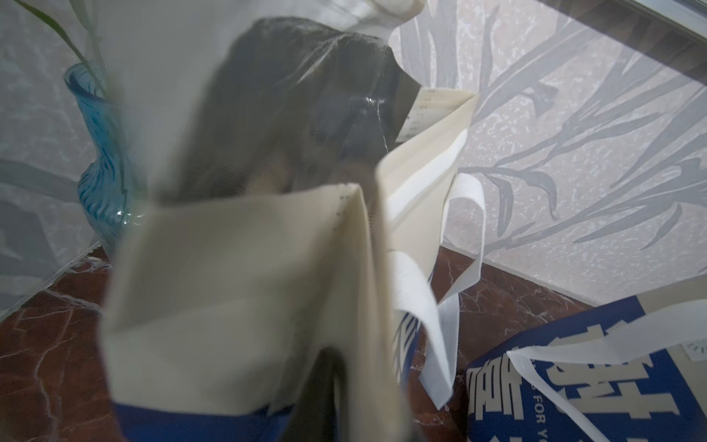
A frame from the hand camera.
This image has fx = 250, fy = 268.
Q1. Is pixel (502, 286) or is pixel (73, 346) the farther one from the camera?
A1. pixel (502, 286)

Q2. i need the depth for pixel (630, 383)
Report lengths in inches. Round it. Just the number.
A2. 7

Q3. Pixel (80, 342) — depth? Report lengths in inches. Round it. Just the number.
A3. 9

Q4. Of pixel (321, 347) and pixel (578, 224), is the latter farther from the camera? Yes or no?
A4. Yes.

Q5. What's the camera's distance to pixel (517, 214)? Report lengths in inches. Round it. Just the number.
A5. 18

